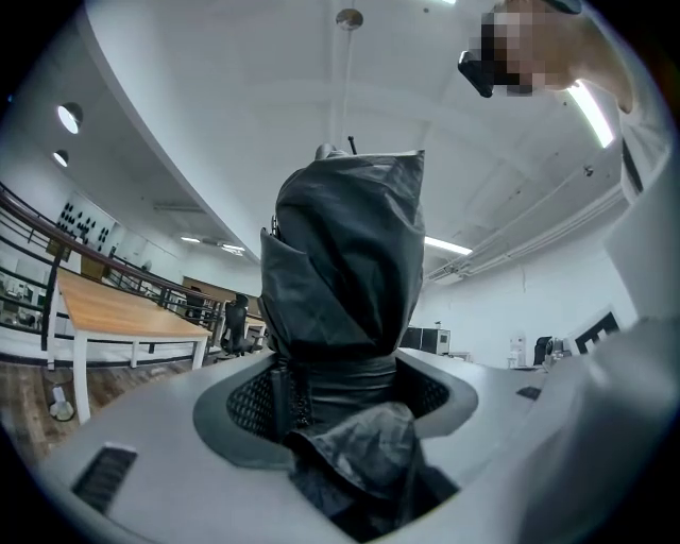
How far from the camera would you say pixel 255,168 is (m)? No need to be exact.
Somewhere near 2.6m.
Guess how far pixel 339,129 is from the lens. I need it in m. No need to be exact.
Estimated at 2.0m.
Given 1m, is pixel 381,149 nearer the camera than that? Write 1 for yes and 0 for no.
0
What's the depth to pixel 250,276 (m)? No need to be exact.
5.3m from the camera.
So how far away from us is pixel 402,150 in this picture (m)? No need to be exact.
Estimated at 2.2m.
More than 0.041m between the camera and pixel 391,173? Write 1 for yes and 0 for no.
1
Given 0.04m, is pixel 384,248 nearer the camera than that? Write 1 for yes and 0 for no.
0
